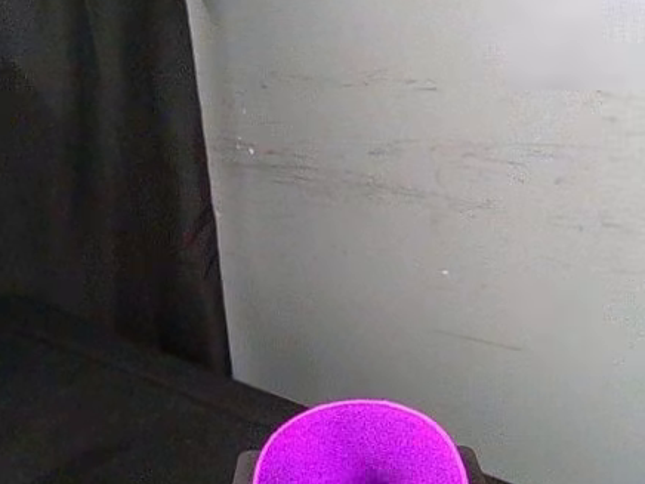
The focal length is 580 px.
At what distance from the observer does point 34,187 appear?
33.92 inches

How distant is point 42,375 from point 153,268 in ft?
1.033

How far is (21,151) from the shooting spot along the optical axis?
2.768 feet

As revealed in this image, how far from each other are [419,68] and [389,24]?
0.217 ft

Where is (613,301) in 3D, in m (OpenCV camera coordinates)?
(0.333, 0.068, 0.666)

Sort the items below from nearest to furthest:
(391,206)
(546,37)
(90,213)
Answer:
1. (546,37)
2. (391,206)
3. (90,213)

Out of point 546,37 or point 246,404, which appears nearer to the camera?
point 246,404

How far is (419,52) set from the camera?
2.328 ft

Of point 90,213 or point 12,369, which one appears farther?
point 90,213

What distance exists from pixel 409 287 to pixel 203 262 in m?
0.321

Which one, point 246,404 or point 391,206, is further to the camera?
point 391,206

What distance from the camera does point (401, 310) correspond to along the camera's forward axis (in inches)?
32.82

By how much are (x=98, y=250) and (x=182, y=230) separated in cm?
15.2

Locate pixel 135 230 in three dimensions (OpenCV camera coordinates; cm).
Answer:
(-29.7, -1.9, 92.4)

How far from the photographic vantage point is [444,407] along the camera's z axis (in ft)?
2.774

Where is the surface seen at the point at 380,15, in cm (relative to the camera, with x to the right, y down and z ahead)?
(7.2, -27.8, 72.3)

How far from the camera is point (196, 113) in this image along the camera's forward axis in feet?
2.795

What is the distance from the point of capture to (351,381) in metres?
0.935

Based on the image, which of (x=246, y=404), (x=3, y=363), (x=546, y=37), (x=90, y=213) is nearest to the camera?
(x=246, y=404)

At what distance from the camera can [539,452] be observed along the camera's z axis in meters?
0.780

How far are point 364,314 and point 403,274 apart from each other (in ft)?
0.330

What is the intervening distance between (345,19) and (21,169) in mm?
512

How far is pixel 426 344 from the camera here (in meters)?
0.829
